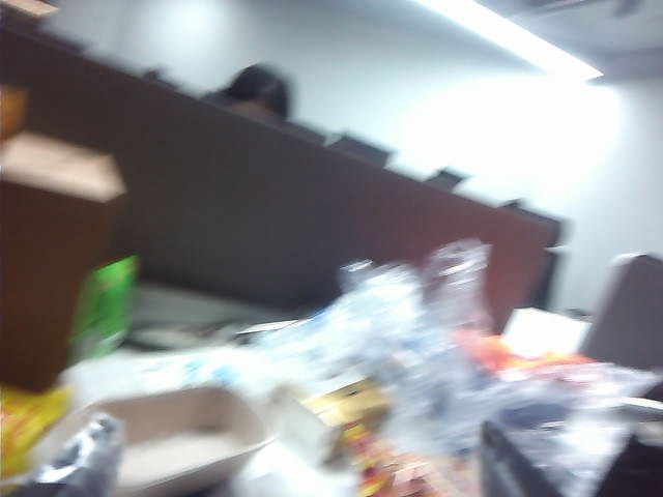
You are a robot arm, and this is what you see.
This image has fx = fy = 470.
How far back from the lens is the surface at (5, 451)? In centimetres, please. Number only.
33.3
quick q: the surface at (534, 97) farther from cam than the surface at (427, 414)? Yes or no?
yes
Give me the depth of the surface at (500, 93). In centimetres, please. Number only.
410.1
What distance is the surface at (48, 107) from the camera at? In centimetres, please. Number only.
60.7
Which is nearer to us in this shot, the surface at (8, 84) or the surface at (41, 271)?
surface at (41, 271)
